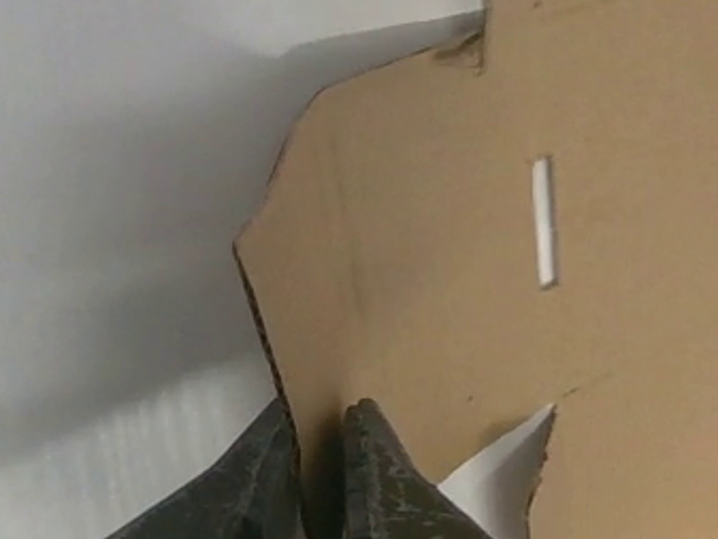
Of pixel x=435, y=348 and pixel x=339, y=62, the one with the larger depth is pixel x=435, y=348.
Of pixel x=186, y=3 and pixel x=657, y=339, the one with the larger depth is pixel x=657, y=339.
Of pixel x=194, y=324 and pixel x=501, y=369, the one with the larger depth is pixel x=501, y=369.
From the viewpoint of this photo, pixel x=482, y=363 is 19 centimeters away.
